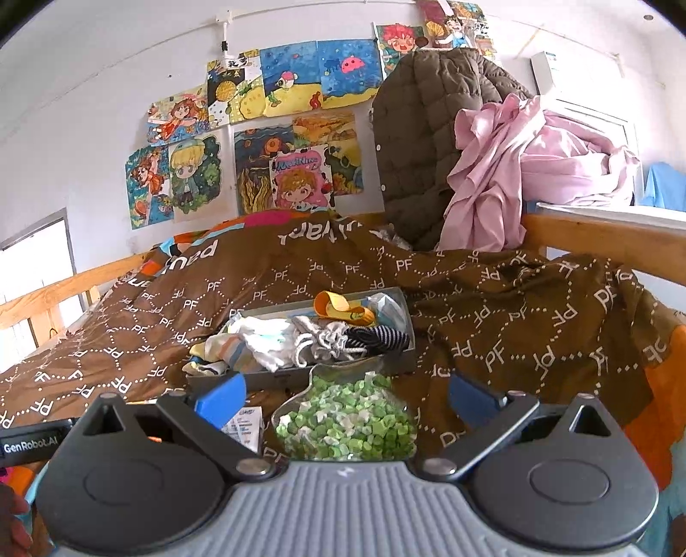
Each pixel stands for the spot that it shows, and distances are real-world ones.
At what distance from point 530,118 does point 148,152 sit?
146.0 centimetres

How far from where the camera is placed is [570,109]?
109.6 cm

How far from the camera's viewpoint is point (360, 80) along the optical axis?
3.665 ft

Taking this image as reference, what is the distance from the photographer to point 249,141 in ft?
3.81

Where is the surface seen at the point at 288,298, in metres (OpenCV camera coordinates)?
(-0.132, 0.002, 0.701)

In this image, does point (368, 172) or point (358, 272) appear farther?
point (368, 172)

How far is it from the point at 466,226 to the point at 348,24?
1.21 meters

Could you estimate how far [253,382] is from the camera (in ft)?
1.38

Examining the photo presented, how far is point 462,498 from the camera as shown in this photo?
0.05 metres

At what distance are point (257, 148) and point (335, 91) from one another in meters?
0.41

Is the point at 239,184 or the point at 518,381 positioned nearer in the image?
the point at 518,381

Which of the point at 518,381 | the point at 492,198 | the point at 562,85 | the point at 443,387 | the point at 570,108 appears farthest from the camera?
the point at 570,108

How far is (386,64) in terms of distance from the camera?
1101 millimetres

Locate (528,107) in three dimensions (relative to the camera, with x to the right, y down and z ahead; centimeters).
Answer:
(40.5, -42.5, 53.1)

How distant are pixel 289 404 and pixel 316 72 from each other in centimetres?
132.4

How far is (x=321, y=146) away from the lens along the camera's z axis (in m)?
1.19

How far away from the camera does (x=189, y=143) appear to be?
3.741 ft

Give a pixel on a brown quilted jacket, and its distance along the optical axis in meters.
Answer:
[420, 146], 0.813 meters
